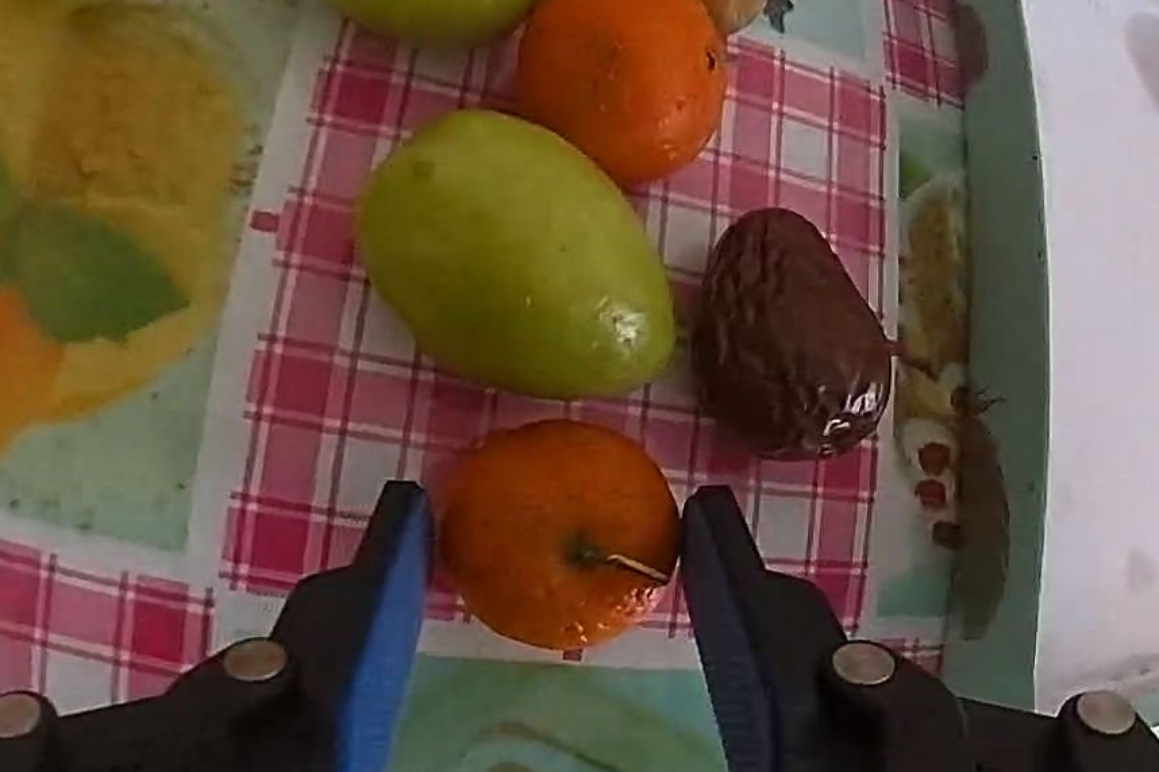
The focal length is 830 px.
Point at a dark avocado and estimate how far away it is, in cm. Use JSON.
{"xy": [789, 336], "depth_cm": 13.1}
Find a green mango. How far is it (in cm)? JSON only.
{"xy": [516, 269], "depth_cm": 11.5}
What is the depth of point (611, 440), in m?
0.12
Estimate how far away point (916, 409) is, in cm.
16.8
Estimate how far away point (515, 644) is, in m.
0.13
